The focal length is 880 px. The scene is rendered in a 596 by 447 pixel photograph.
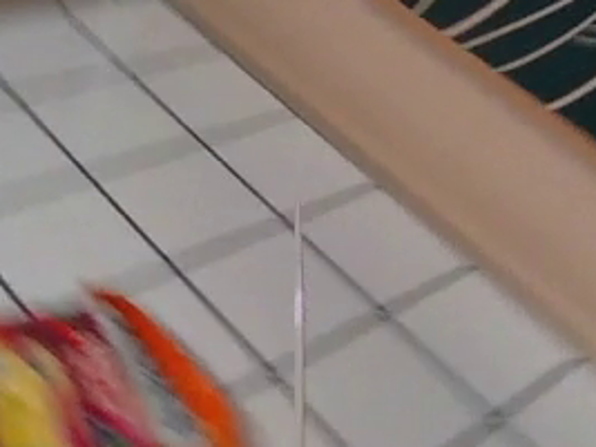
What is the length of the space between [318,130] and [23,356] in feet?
1.193

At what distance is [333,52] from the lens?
2.397ft

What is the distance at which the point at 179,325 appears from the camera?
523mm

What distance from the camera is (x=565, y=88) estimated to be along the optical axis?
599 mm

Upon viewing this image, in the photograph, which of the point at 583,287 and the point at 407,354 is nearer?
the point at 407,354

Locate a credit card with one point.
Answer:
(300,403)

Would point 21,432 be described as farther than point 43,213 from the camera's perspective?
No

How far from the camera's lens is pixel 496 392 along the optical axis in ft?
1.810

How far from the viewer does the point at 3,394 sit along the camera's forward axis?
0.404 meters

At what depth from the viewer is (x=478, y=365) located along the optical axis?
1.859ft

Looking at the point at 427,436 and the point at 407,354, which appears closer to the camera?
the point at 427,436

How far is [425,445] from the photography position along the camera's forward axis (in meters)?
0.503

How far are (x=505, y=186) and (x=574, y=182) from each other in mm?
54

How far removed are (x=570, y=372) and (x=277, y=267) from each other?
0.206 m

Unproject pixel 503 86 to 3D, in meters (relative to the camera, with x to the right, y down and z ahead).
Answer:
(0.144, -0.096, 0.630)

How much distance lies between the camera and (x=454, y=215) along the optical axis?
68.2cm

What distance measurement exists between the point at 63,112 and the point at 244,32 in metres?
0.217

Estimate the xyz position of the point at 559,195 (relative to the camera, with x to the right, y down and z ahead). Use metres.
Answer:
(0.181, -0.019, 0.618)
